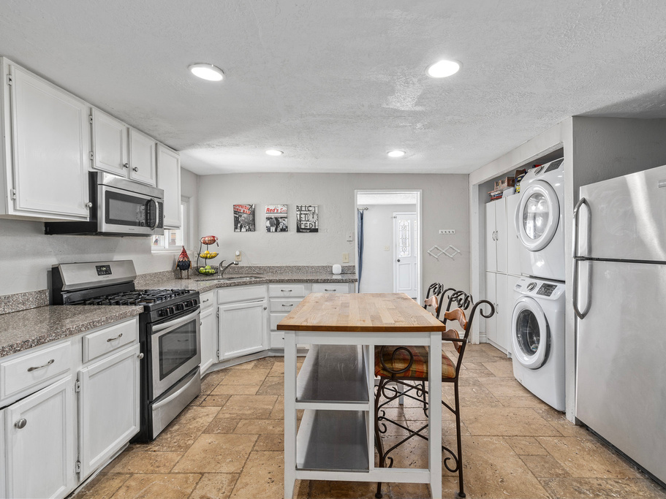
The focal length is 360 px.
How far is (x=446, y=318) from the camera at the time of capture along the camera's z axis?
1.95 metres

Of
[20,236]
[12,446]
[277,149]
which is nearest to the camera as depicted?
[12,446]

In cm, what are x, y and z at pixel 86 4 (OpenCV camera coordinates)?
(-93, -92, 136)

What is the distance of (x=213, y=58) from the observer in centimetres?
176

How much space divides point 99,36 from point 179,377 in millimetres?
2139

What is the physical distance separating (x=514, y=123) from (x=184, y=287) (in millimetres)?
3071

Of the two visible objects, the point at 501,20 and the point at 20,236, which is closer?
the point at 501,20

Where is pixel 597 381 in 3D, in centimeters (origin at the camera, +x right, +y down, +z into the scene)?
(165, 83, 220)

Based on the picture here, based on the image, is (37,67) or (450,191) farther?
(450,191)

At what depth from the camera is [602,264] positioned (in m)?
2.17

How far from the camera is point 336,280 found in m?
3.98

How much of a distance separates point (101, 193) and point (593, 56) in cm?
287

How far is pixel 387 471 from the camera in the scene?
5.50 ft

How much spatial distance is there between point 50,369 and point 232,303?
2.14 metres

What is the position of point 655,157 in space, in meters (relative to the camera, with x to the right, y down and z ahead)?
(2.36, -0.67, 2.58)

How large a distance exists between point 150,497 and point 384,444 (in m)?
1.29

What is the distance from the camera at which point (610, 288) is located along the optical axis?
6.91 ft

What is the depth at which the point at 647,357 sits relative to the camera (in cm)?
184

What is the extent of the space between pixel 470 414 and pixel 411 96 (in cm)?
226

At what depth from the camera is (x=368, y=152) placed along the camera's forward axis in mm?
3579

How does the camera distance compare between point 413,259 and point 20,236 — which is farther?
point 413,259

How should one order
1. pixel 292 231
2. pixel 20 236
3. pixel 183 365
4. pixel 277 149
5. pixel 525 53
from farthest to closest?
pixel 292 231
pixel 277 149
pixel 183 365
pixel 20 236
pixel 525 53

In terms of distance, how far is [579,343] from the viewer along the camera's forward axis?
2.38 metres
